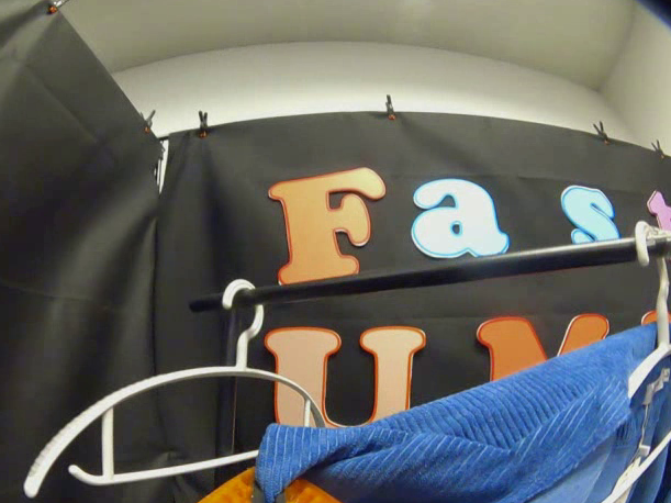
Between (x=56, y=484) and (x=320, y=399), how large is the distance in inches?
21.81

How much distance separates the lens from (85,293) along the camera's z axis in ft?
1.782

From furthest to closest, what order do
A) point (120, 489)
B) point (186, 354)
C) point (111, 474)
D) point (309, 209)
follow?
point (309, 209)
point (186, 354)
point (120, 489)
point (111, 474)

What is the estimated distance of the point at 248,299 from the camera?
30.7 cm

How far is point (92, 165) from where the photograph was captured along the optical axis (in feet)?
1.999

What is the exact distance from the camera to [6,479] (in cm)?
21.5

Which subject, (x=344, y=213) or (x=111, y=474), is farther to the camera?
(x=344, y=213)

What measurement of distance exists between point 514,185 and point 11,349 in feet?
3.582

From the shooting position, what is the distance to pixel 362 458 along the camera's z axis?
4.56 inches

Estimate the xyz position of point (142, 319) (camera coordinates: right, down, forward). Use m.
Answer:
(-0.431, 0.164, 0.685)

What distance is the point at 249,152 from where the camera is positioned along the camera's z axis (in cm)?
94.9

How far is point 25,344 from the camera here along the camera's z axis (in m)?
0.362

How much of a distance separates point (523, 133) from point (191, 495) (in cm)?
135.4

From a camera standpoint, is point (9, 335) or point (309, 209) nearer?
point (9, 335)

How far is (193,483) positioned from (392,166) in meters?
0.987

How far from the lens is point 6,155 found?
0.346m

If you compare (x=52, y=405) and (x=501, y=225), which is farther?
(x=501, y=225)

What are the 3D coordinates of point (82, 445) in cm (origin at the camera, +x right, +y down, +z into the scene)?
(-44.2, 38.6, 41.2)

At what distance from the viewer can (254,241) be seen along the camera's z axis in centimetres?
82.1

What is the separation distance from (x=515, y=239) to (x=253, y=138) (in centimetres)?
76.5

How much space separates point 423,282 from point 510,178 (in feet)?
2.363

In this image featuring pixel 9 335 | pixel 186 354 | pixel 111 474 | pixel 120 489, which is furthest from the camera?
pixel 186 354

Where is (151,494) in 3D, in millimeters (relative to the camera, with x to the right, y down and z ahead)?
(-377, 590, 501)
